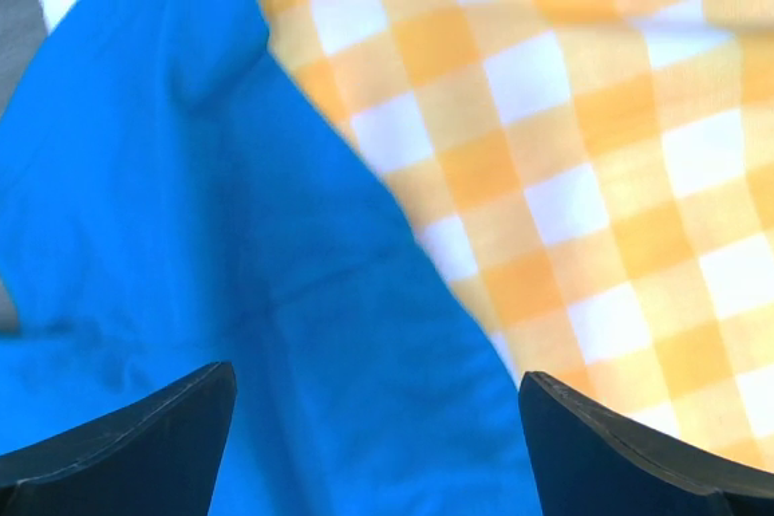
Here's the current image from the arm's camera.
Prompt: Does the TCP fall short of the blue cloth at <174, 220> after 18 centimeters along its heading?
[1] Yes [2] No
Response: 2

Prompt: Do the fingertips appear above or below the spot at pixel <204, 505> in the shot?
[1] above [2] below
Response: 1

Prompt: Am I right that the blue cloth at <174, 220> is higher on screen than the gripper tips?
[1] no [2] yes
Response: 2

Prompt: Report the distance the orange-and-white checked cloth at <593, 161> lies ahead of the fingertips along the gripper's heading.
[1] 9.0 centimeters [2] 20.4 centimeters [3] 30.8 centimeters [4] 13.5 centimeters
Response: 1

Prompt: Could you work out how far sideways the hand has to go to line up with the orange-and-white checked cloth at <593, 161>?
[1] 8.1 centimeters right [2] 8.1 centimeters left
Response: 1

